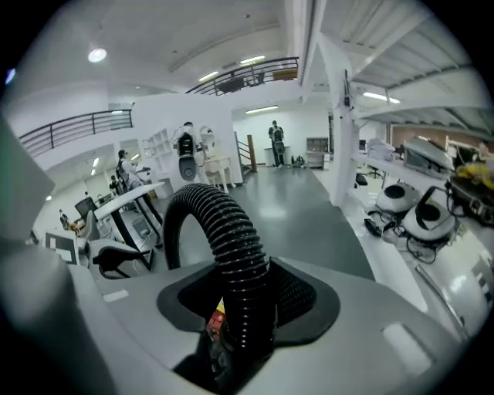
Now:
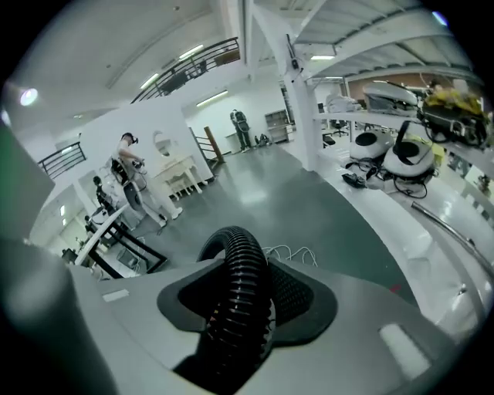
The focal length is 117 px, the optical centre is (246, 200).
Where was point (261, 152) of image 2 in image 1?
[293, 172]
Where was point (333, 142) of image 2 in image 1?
[365, 183]
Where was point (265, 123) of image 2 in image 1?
[305, 146]
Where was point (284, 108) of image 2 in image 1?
[327, 136]
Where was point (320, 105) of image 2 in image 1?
[362, 141]
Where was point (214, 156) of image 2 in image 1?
[248, 163]
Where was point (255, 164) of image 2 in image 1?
[285, 183]
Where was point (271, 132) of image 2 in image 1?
[308, 156]
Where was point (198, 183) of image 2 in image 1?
[227, 184]
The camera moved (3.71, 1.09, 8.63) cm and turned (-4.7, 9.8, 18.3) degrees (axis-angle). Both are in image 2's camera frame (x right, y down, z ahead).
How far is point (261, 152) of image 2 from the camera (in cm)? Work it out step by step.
In image 1: (293, 172)
Lens distortion: small
Corrected for the turn = (293, 172) rotated by (4.7, -9.8, -18.3) degrees = (260, 153)
Parallax in x = 260 - 261 = -1 px, too small to triangulate
Depth ≈ 316.6 cm
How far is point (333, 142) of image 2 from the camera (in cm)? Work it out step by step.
In image 1: (365, 183)
Lens distortion: too large to triangulate
Depth ≈ 180.5 cm
